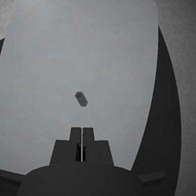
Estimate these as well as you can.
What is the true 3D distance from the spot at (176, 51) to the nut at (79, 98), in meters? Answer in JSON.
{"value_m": 1.330}
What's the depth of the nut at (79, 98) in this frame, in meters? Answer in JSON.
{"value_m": 0.195}
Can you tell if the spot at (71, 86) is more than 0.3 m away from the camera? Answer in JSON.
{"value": false}
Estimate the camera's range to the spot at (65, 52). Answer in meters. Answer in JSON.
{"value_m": 0.196}
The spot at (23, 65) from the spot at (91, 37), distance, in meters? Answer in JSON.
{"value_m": 0.130}
